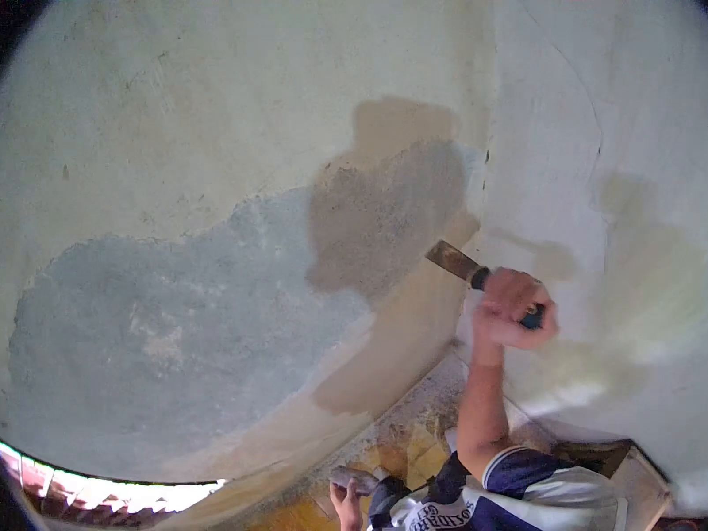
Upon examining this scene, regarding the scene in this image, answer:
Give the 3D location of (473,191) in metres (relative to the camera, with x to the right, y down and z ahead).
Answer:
(0.229, -0.144, 0.475)

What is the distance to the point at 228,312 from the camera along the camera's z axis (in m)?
0.267

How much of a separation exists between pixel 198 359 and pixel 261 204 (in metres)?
0.198

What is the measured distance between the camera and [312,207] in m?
0.264

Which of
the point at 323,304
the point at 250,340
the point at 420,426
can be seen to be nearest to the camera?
the point at 250,340

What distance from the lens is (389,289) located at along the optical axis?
48.1cm

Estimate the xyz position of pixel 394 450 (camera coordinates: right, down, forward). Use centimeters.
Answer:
(20.7, 103.2, 125.4)

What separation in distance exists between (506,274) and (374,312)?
0.916 feet

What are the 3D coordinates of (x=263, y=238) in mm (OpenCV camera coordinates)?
(-86, -25, 247)

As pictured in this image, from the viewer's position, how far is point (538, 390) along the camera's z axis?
0.827 meters

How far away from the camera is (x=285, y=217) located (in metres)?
0.250

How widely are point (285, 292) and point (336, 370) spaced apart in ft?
1.029

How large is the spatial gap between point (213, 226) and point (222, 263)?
0.130 ft

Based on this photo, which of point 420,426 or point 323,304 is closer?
point 323,304

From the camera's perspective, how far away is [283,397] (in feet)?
1.518

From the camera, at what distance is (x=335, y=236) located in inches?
12.29

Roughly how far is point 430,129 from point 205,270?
0.966 feet

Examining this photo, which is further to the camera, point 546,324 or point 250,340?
point 250,340

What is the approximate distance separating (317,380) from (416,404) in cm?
107.1

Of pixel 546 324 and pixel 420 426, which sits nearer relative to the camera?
pixel 546 324

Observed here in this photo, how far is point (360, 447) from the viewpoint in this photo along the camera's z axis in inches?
50.04

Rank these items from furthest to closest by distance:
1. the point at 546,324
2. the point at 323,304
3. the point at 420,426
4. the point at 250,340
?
1. the point at 420,426
2. the point at 323,304
3. the point at 250,340
4. the point at 546,324

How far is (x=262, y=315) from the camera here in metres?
0.307
